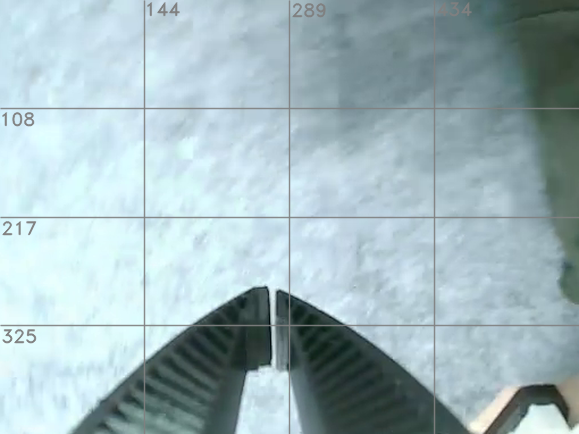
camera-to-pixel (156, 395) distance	9.2 cm
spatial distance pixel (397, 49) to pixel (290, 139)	4.7 cm
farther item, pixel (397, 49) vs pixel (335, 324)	pixel (397, 49)
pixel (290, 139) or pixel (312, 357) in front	pixel (312, 357)
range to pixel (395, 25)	16.5 cm
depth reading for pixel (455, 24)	16.3 cm
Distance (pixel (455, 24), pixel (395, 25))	1.9 cm
